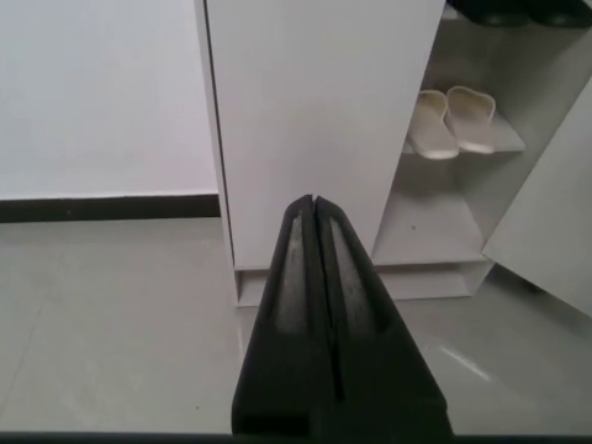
Q1. Could you tell me how far apart pixel x=205, y=230 and pixel x=46, y=373 really are?
A1. Measured in 3D, the distance from pixel x=205, y=230 to pixel x=46, y=373 is 43.9 centimeters.

Q2. What's the distance to pixel x=227, y=128 from the camera position?
A2. In this image, the depth of pixel x=227, y=128 is roughly 51.0 centimeters.

Q3. Who is nearer to the camera, pixel x=119, y=102 or pixel x=104, y=24?
A3. Pixel x=119, y=102 and pixel x=104, y=24 differ in depth, and the closer of them is pixel x=104, y=24.

Q4. Please report the distance between the lens and pixel x=84, y=304.
A4. From the viewpoint of this photo, pixel x=84, y=304 is 84.2 centimeters away.

Q5. Measure pixel x=84, y=304 to pixel x=35, y=232, straight line.
A5. The segment joining pixel x=84, y=304 and pixel x=35, y=232 has a length of 26.0 centimeters.

Q6. I'm trying to tell which is farther from the camera, pixel x=35, y=232 or pixel x=46, y=373.
A6. Comparing pixel x=35, y=232 with pixel x=46, y=373, the object at greater depth is pixel x=35, y=232.

Q7. what is distance of pixel x=205, y=230 to the camera
A7. The z-distance from the camera to pixel x=205, y=230 is 98.7 centimeters.

